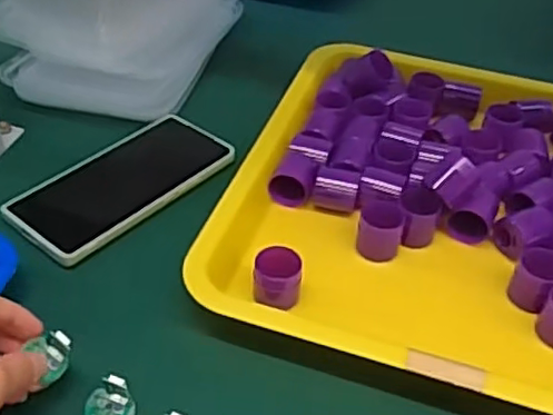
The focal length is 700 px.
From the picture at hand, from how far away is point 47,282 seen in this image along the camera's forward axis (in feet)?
1.424

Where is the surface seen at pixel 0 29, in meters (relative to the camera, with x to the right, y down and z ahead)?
(-0.238, -0.154, 0.600)

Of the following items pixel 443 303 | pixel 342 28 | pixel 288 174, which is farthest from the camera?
pixel 342 28

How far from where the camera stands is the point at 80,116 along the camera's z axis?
572mm

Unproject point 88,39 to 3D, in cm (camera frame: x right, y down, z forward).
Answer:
(-15.1, -13.5, 55.9)

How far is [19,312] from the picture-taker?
1.196ft

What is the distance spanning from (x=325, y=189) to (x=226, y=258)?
0.342ft

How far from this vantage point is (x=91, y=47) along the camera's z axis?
56.2cm

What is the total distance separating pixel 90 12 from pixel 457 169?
30.3 centimetres

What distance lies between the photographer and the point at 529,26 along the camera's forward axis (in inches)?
32.81

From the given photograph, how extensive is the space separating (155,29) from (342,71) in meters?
0.157

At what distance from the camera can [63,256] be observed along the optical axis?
0.449 meters

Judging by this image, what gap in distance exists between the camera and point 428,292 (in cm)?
45.4

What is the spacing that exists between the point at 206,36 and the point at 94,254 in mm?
259

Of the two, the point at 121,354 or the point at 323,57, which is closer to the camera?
the point at 121,354

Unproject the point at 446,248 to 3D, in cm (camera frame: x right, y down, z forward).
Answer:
(11.6, 2.8, 48.2)

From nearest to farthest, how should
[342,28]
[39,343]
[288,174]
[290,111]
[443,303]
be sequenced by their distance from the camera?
[39,343], [443,303], [288,174], [290,111], [342,28]

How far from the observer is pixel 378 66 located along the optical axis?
576mm

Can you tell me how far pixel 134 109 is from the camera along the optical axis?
1.868 feet

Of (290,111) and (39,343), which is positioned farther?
(290,111)

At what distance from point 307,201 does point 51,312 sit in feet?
0.626

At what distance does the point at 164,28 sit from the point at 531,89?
1.000 ft

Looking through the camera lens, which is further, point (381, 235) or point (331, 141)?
point (331, 141)
